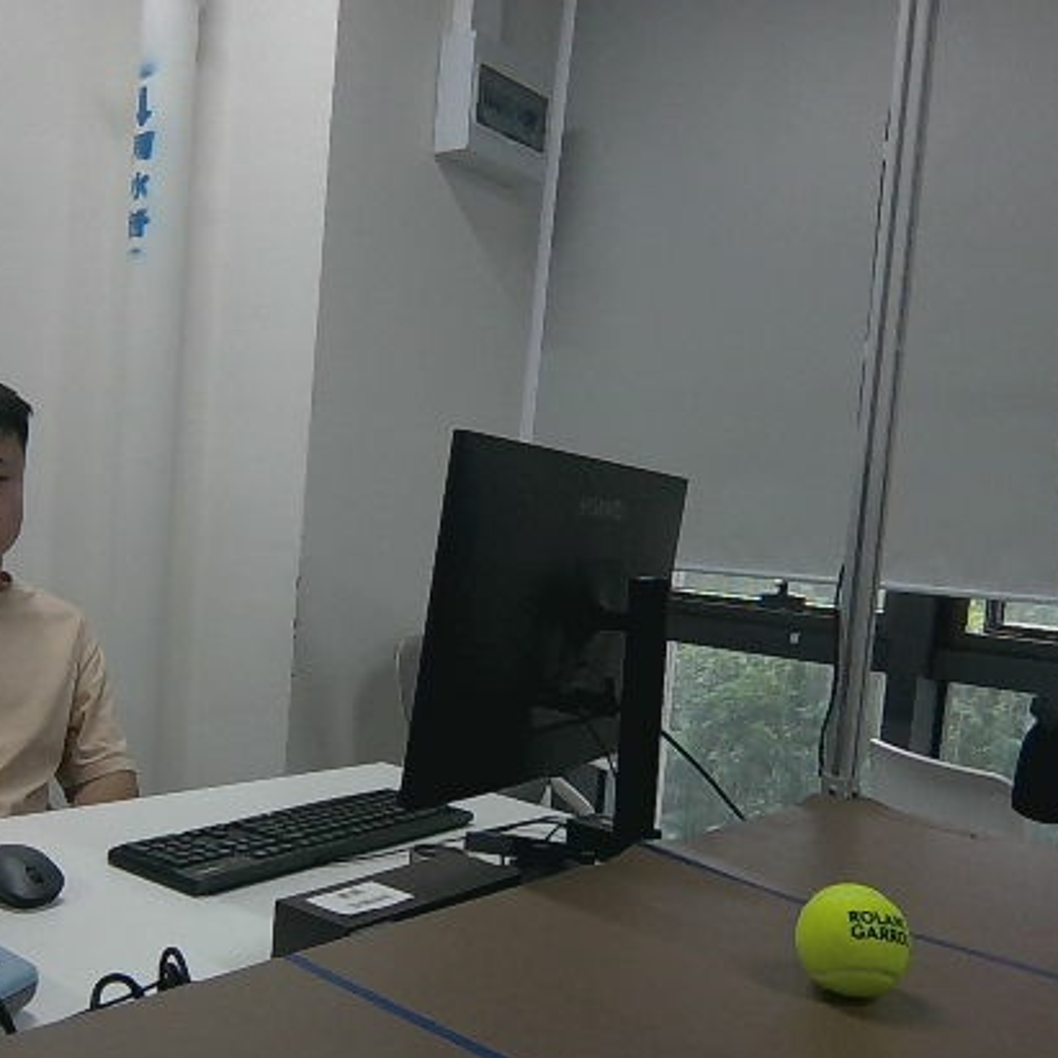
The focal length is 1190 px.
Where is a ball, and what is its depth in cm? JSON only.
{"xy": [850, 928], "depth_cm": 71.8}
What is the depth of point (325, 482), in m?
2.391
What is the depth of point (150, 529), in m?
2.533
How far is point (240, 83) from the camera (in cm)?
242.0
